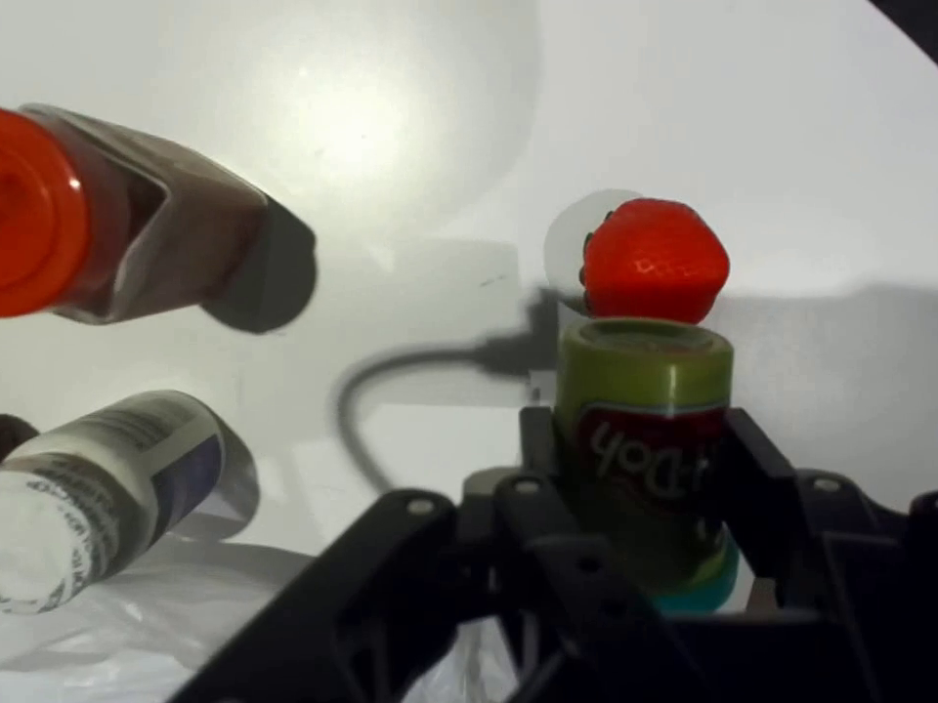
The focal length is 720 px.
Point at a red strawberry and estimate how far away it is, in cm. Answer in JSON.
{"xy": [657, 260], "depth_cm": 21.2}
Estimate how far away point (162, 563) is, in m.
0.28
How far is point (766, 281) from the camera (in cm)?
26.0
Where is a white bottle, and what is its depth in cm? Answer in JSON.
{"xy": [112, 488], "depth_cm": 19.9}
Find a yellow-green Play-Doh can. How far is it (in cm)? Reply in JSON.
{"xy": [644, 376], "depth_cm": 14.2}
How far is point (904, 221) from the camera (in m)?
0.26
